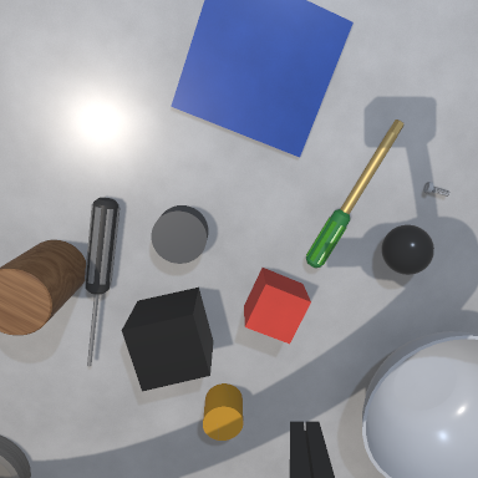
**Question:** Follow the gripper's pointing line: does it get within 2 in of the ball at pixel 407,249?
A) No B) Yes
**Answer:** A)

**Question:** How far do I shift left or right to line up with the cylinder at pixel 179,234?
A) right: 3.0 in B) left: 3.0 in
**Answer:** B)

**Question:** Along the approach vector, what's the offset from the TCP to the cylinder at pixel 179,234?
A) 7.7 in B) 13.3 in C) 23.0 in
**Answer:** A)

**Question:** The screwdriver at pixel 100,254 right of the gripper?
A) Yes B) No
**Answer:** B)

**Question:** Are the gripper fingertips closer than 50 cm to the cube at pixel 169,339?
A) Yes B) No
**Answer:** A)

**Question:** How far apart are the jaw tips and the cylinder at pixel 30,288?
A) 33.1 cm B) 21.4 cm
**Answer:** B)

